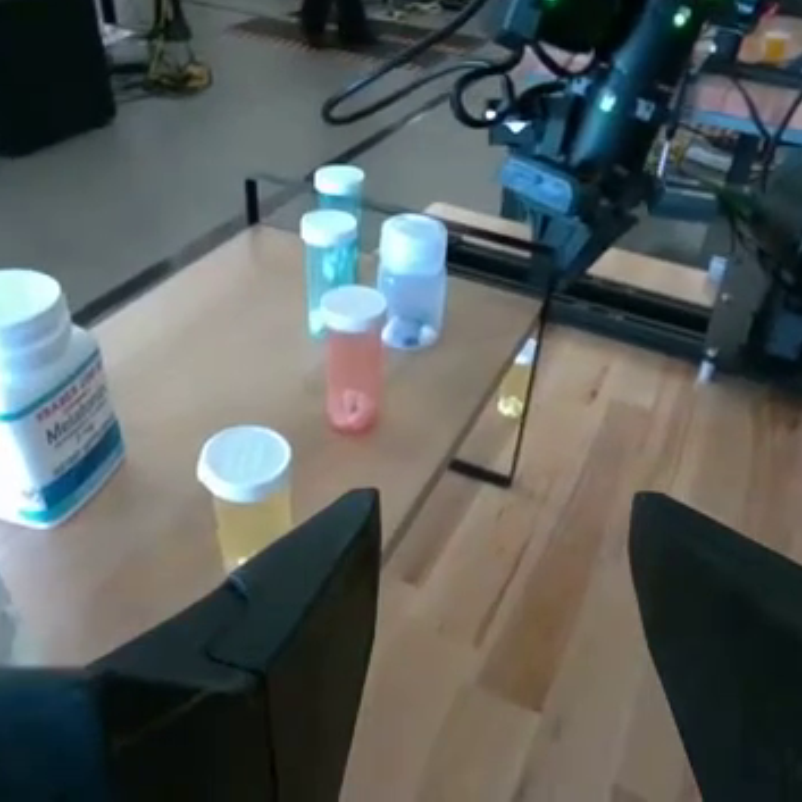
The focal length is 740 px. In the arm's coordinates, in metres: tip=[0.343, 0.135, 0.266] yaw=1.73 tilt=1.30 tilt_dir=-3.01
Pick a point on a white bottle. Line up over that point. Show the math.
White bottle: pixel (17, 385)
Where the gripper would land: below the picture
Gap right in the picture: about -0.146 m
Gap up in the picture: about 0.115 m
Picture right, in the arm's axes = (cos(yaw), sin(yaw)) = (cos(1.73), sin(1.73)) = (-0.159, 0.987)
Picture up, in the arm's axes = (-sin(yaw), cos(yaw)) = (-0.987, -0.159)
Move = gap right * picture right + gap up * picture up = -0.146 * (-0.159, 0.987) + 0.115 * (-0.987, -0.159) = (-0.090, -0.162) m
Goal = tip + move = (0.343, 0.135) + (-0.090, -0.162) = (0.253, -0.027) m
Distance to move = sqrt((-0.090)^2 + (-0.162)^2) = 0.185 m
Already lined up (within 0.02 m)? 0.185 >= 0.02, so no
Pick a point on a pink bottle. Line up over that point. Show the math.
Pink bottle: pixel (353, 305)
Where the gripper would land: below the picture
Gap right in the picture: about -0.045 m
Gap up in the picture: about 0.184 m
Picture right, in the arm's axes = (cos(yaw), sin(yaw)) = (cos(1.73), sin(1.73)) = (-0.159, 0.987)
Picture up, in the arm's axes = (-sin(yaw), cos(yaw)) = (-0.987, -0.159)
Move = gap right * picture right + gap up * picture up = -0.045 * (-0.159, 0.987) + 0.184 * (-0.987, -0.159) = (-0.174, -0.074) m
Goal = tip + move = (0.343, 0.135) + (-0.174, -0.074) = (0.169, 0.061) m
Distance to move = sqrt((-0.174)^2 + (-0.074)^2) = 0.189 m
Already lined up (within 0.02 m)? 0.189 >= 0.02, so no
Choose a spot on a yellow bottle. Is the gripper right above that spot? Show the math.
Yellow bottle: pixel (244, 471)
Where the gripper would land: below the picture
Gap right in the picture: about -0.067 m
Gap up in the picture: about 0.086 m
Picture right, in the arm's axes = (cos(yaw), sin(yaw)) = (cos(1.73), sin(1.73)) = (-0.159, 0.987)
Picture up, in the arm's axes = (-sin(yaw), cos(yaw)) = (-0.987, -0.159)
Move = gap right * picture right + gap up * picture up = -0.067 * (-0.159, 0.987) + 0.086 * (-0.987, -0.159) = (-0.074, -0.080) m
Goal = tip + move = (0.343, 0.135) + (-0.074, -0.080) = (0.269, 0.055) m
Distance to move = sqrt((-0.074)^2 + (-0.080)^2) = 0.109 m
Lined up (within 0.02 m)? 0.109 >= 0.02, so no
